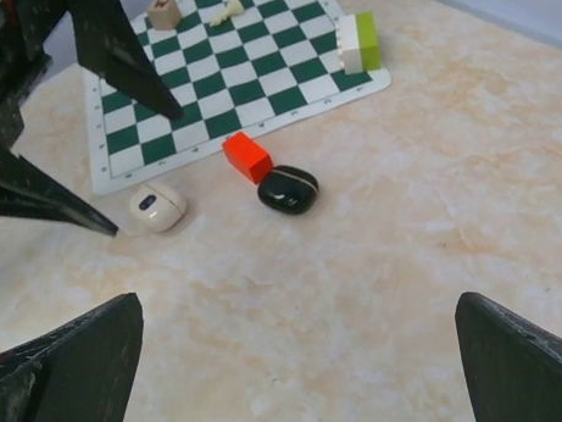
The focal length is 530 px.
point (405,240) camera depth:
43.8 cm.
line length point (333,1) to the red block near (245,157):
29.5 cm.
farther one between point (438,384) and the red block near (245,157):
The red block near (245,157).
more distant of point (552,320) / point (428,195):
Point (428,195).
